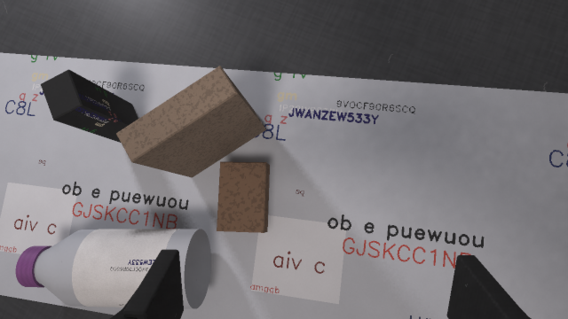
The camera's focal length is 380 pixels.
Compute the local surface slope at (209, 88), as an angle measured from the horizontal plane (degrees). 0
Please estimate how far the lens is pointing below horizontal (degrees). 79
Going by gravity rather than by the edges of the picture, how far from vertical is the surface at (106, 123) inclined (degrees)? 0
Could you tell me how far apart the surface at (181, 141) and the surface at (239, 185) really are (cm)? 7
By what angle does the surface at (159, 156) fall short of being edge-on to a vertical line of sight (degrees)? 0
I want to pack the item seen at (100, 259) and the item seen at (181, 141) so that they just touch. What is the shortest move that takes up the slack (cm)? 4
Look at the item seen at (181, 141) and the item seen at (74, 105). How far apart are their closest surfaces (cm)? 4
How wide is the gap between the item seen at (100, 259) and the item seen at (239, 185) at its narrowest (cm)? 1
